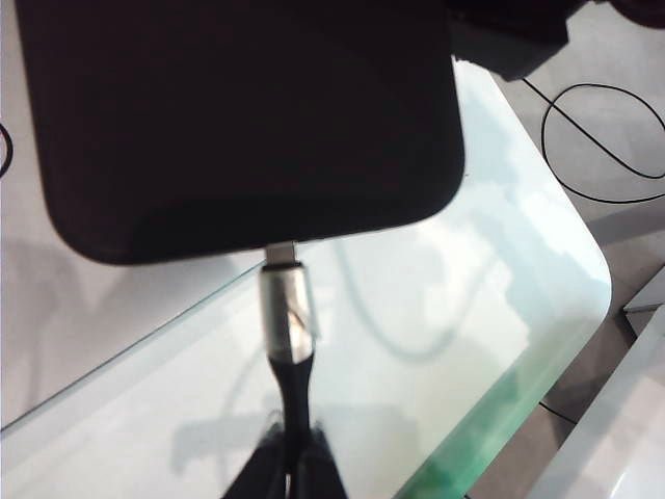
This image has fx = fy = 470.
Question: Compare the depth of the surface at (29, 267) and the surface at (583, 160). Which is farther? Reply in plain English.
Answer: When the surface at (29, 267) and the surface at (583, 160) are compared by camera distance, the farther is the surface at (583, 160).

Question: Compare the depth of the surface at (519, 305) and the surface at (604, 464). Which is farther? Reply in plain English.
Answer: When the surface at (519, 305) and the surface at (604, 464) are compared by camera distance, the farther is the surface at (519, 305).

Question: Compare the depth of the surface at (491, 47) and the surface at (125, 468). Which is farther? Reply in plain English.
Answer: When the surface at (491, 47) and the surface at (125, 468) are compared by camera distance, the farther is the surface at (125, 468).

